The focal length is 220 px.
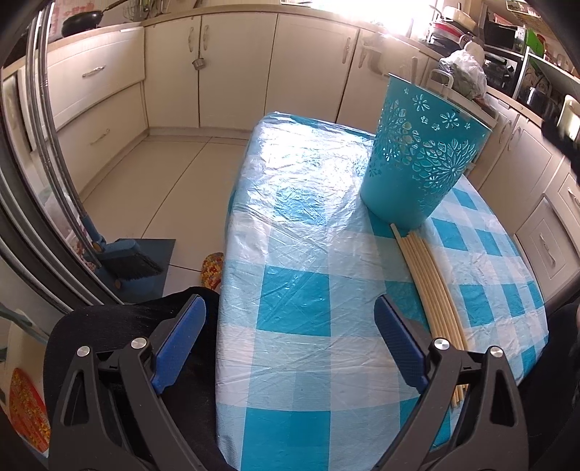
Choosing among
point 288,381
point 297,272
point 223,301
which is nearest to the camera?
point 288,381

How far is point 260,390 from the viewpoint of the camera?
0.12 m

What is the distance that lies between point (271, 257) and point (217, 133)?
1179mm

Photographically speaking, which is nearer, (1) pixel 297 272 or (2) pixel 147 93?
(1) pixel 297 272

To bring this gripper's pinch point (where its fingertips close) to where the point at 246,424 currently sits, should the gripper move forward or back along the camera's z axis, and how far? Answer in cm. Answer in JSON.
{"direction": "back", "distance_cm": 3.1}

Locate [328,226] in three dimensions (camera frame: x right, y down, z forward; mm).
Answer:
(41, -9, 228)

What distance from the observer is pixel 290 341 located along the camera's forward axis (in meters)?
0.14

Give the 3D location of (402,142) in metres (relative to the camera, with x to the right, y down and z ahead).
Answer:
(0.109, -0.089, 0.180)

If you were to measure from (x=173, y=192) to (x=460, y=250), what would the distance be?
95.2cm

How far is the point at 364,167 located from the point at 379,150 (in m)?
0.11

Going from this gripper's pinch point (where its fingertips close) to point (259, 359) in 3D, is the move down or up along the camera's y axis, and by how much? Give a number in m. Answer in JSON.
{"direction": "down", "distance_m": 0.048}

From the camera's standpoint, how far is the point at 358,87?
0.86 metres

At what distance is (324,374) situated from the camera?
0.13 m

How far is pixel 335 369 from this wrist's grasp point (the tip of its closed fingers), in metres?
0.07

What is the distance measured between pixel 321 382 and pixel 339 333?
0.04 m

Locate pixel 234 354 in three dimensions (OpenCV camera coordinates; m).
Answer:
(-0.036, 0.079, 0.131)

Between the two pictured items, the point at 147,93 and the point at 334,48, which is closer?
the point at 334,48

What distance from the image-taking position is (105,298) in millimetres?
254

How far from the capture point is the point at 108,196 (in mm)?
768

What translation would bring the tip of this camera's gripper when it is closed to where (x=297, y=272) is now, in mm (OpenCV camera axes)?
(8, -3, 55)

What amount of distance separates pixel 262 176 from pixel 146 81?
123.5 centimetres

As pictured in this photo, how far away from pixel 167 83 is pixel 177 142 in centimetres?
36.6

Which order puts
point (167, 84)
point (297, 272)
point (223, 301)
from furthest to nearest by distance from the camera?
point (167, 84), point (297, 272), point (223, 301)

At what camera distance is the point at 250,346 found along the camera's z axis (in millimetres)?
137

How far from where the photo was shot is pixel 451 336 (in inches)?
6.01

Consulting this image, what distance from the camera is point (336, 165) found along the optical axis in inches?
12.25

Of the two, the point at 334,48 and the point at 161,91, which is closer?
the point at 334,48
